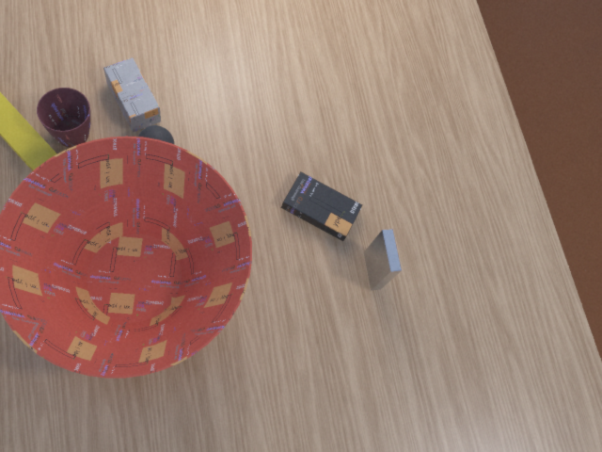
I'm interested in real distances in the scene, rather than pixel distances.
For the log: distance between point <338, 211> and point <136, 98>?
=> ~10.7 inches.
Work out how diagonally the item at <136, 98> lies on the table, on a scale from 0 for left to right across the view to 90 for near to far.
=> ~60°.
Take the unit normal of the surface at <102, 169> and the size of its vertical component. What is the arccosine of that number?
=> ~56°.
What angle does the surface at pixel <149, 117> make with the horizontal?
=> ~89°.
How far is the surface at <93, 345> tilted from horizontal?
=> ~55°.
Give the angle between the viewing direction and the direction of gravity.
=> ~23°.
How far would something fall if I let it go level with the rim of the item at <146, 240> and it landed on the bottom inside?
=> ~3.8 inches.
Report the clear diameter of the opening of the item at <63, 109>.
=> ~2.1 inches.
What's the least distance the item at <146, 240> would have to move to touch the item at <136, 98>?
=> ~3.7 inches.
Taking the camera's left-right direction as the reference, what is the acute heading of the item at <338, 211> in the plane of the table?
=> ~27°.
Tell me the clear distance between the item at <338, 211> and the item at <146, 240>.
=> ~4.1 inches.
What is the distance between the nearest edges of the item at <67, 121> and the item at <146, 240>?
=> ~2.7 inches.
